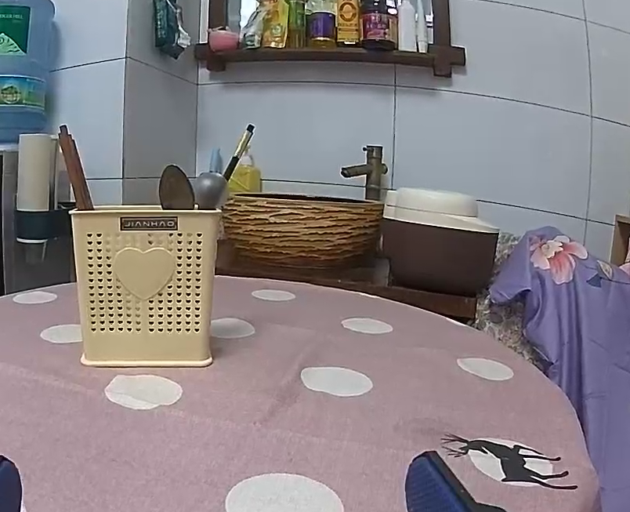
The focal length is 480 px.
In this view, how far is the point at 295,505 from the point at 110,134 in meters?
1.023

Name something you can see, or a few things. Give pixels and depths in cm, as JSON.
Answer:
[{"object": "round table", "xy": [369, 442], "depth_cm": 34.7}]

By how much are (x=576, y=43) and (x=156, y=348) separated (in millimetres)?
1406

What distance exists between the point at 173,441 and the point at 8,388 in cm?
17.7

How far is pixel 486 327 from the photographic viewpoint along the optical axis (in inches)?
35.03

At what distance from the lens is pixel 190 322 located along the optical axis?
1.486 ft

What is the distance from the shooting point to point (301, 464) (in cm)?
30.8

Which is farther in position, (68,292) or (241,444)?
(68,292)

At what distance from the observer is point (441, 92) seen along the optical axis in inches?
50.76

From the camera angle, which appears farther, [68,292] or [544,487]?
[68,292]

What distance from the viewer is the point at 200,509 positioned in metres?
0.248

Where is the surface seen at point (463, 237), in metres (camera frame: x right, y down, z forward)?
(0.272, -0.039, 0.853)

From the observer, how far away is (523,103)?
1.247 metres

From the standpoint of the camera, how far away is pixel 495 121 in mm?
1272

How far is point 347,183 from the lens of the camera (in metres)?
1.374

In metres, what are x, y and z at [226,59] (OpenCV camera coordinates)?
(-0.236, -0.590, 1.342)

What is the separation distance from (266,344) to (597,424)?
0.636m

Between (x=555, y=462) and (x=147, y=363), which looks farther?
(x=147, y=363)
